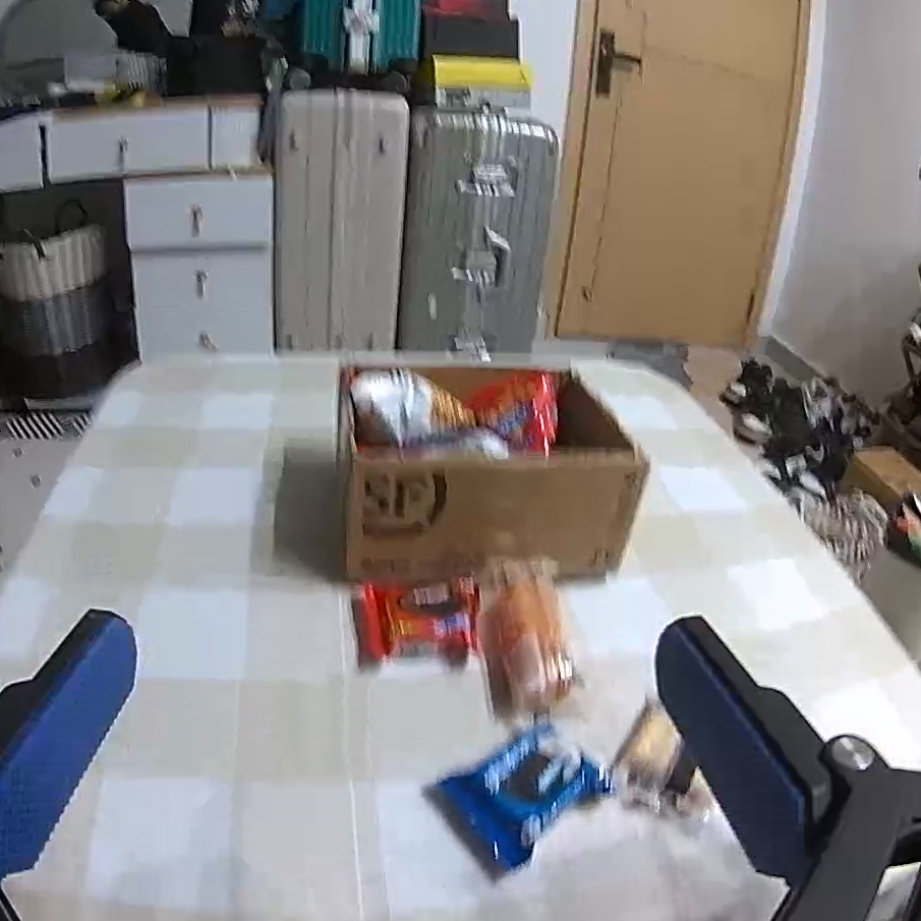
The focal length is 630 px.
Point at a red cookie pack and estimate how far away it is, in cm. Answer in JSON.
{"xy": [413, 623], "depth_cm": 45.1}
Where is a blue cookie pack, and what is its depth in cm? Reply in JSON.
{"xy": [520, 791], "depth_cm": 32.5}
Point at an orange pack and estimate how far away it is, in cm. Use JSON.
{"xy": [525, 642], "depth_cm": 41.8}
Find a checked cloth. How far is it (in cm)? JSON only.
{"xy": [209, 510], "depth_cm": 57.6}
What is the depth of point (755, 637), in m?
0.462
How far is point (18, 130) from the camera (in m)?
1.321
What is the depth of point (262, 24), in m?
1.447
